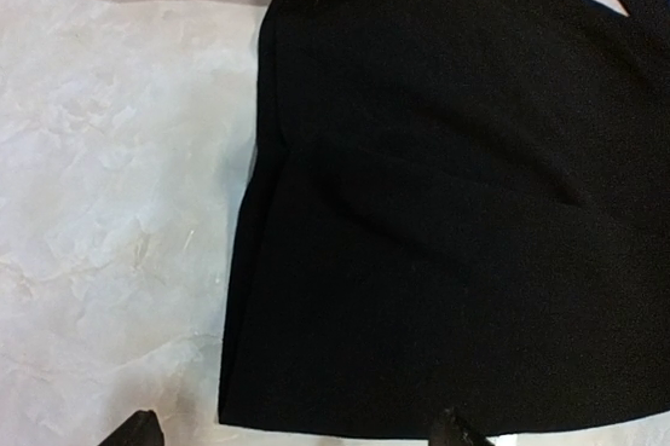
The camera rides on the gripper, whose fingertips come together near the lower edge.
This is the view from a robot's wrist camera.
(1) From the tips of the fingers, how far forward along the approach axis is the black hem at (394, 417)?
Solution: Roughly 48 mm.
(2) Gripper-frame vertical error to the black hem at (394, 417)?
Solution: Down: 54 mm.
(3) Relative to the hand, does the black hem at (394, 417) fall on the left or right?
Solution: Right.
